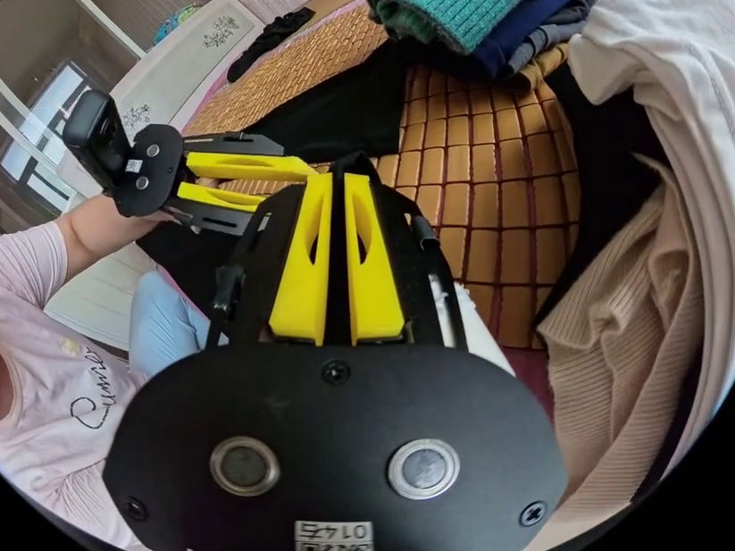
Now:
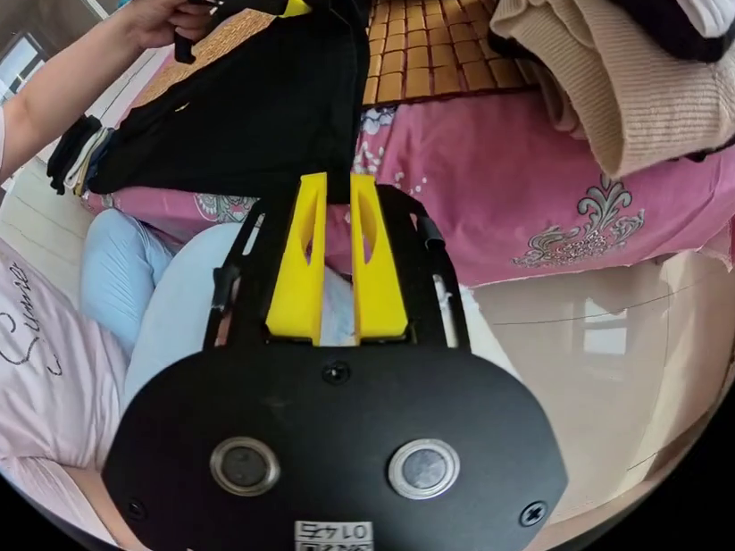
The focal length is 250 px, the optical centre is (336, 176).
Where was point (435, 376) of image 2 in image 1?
on the gripper
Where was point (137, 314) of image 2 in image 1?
hidden
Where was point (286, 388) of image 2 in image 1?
on the gripper
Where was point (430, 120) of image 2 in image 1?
hidden
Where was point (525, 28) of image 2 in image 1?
[571, 374]
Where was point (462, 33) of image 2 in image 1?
[517, 207]
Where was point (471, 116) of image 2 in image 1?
hidden
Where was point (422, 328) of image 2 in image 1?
on the gripper
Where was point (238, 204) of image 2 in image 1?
hidden
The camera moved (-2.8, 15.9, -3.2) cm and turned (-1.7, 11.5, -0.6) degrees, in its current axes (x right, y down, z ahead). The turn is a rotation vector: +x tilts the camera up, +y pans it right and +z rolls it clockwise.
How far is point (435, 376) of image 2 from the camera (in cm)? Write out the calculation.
Same point in image 1: it moves with the camera, so can't triangulate
Depth ≈ 4.1 cm
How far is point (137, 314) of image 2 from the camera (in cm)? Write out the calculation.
Same point in image 1: hidden, so can't triangulate
Depth ≈ 38.1 cm
